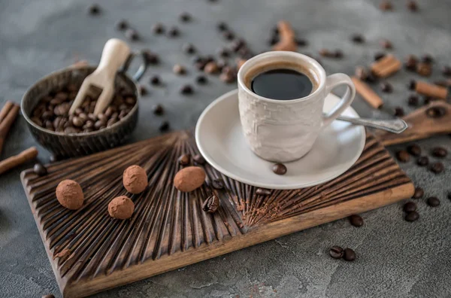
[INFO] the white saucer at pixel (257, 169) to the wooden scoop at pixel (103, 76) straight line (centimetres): 17.0
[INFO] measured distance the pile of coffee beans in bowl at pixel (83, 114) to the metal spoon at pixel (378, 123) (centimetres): 25.3
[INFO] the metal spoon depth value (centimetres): 60.0
